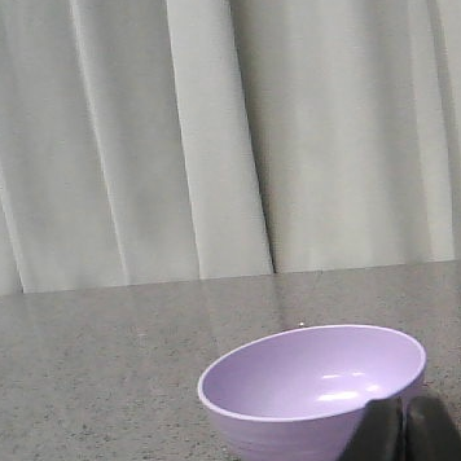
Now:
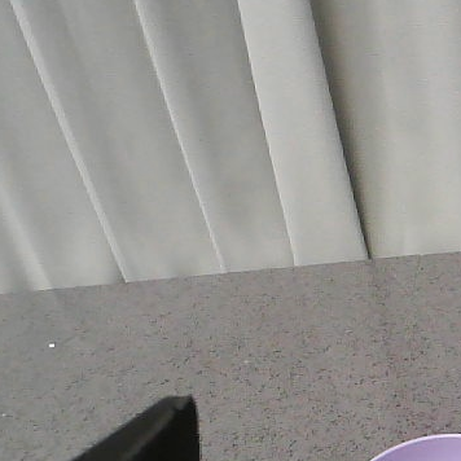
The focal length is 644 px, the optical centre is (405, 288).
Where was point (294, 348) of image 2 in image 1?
[192, 327]
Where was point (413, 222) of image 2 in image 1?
[318, 241]
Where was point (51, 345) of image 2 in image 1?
out of view
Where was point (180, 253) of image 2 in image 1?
[86, 266]
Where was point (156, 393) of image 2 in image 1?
[44, 358]
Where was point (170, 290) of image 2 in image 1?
[70, 298]
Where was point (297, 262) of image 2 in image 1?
[202, 275]
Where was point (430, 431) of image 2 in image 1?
hidden
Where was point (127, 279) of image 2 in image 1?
[26, 290]
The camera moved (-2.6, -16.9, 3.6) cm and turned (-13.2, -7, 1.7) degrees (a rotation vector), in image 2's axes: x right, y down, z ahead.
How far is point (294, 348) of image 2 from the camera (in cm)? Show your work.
Match in image 1: (192, 327)
Lens distortion: small
With the camera's turn undone = (192, 327) rotated by (13.2, 7, -1.7) degrees = (274, 184)
Shift in y = 184 − 348 = -164 px
Pixels from centre = 184 − 288 = -104 px
Depth = (focal length × move down − pixels from centre × move ahead) / shift = (644 × (-16.9) − (-104) × 3.6) / (-164) = (-10883.6 − (-374.4)) / (-164) = -10509.2 / (-164) = 64.1 cm
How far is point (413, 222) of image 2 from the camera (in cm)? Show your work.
Match in image 1: (318, 241)
Lens distortion: small
With the camera's turn undone = (318, 241) rotated by (13.2, 7, -1.7) degrees = (392, 89)
Shift in y = 89 − 222 = -133 px
Pixels from centre = 89 − 288 = -199 px
Depth = (focal length × move down − pixels from centre × move ahead) / shift = (644 × (-16.9) − (-199) × 3.6) / (-133) = (-10883.6 − (-716.4)) / (-133) = -10167.2 / (-133) = 76.4 cm
